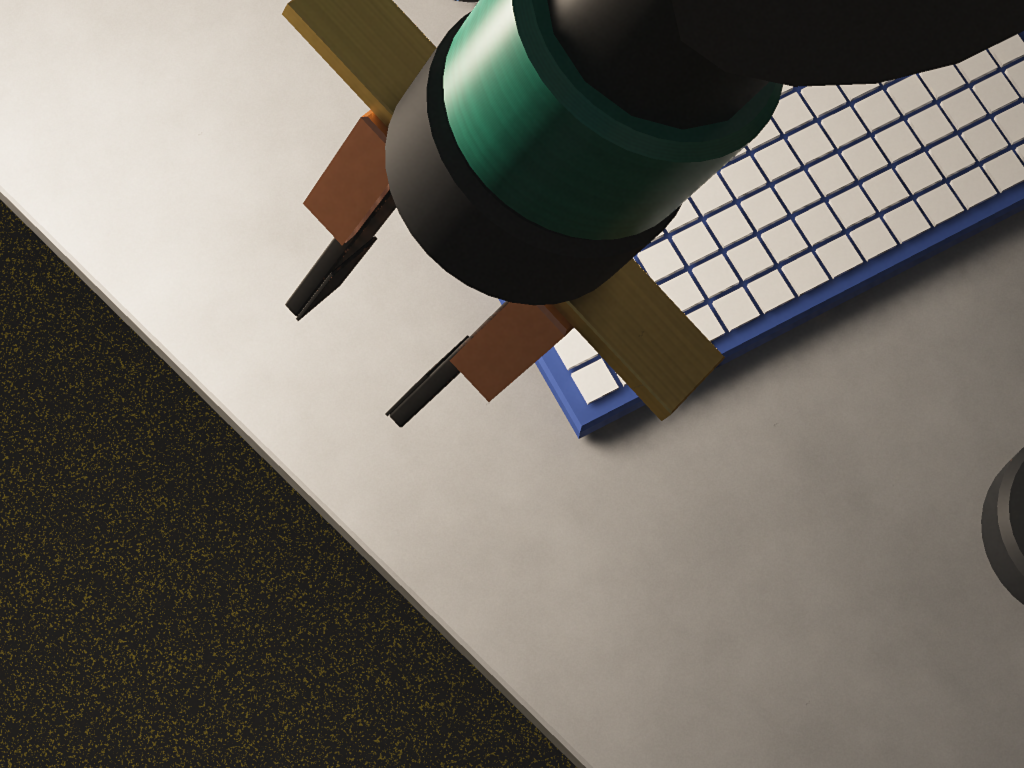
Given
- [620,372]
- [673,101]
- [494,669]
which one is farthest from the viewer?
[494,669]

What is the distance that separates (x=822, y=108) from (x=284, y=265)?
10.74 inches

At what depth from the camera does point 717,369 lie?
83.0 cm

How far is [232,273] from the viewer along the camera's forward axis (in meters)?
0.843

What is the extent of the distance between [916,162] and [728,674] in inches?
10.40

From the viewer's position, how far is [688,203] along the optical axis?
2.746 feet

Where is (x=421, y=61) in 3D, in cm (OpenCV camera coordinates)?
(-2.2, -7.8, 42.5)

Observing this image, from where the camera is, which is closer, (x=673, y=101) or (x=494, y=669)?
(x=673, y=101)

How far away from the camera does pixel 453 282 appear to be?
0.843 meters

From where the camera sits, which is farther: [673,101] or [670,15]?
[673,101]

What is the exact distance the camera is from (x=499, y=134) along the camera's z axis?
0.362 metres

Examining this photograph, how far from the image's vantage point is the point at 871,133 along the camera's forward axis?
85.3cm

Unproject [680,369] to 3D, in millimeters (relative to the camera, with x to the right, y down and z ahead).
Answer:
(41, -4, 424)

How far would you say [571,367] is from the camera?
31.91 inches

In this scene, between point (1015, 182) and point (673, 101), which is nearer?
point (673, 101)

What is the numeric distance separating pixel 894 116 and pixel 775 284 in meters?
0.108

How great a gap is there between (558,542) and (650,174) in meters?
0.463

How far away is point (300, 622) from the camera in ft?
5.563

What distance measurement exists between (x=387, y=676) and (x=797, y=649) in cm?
94.0

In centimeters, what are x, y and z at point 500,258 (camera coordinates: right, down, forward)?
(-0.3, -2.8, 39.1)

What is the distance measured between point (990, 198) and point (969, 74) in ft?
0.216

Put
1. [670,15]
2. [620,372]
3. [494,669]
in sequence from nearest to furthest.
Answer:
[670,15] → [620,372] → [494,669]

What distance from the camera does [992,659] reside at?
787 mm
